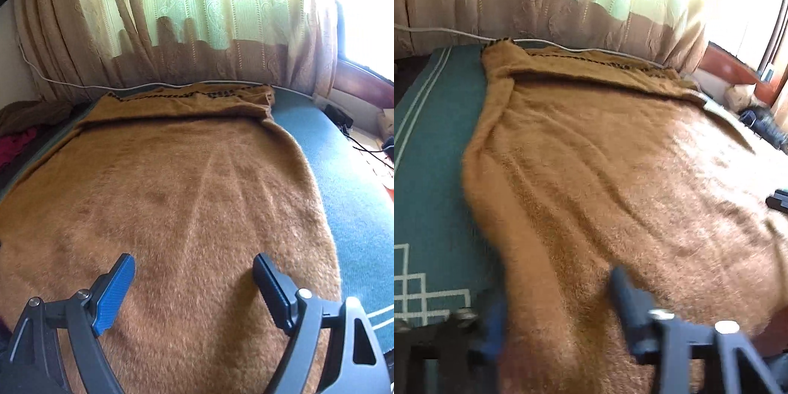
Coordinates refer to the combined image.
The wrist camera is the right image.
Question: Roughly how far is point [520, 242] from the teal bed cover at [422, 171] in the actual scene? A rough figure will do.
Answer: 4in.

Question: depth of the teal bed cover at [422, 171]
A rough figure will do.
Answer: 6in.

Question: Which object lies further away from the lens, point [719, 356] or the fuzzy tan garment at [617, 179]?
Answer: The fuzzy tan garment at [617, 179].

